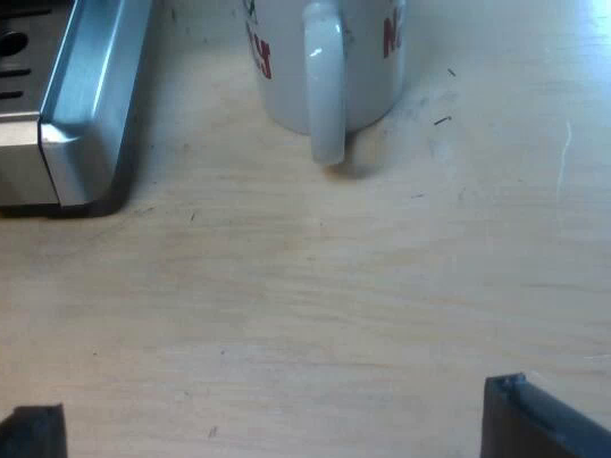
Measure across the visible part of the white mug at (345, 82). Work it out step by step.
Real size ≈ 7.6 cm
Edge pixels: (259, 82), (402, 82)
Apparent size = 402 - 259 = 143 px
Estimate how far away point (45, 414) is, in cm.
10.0
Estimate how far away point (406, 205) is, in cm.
34.4
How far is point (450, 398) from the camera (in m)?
0.288
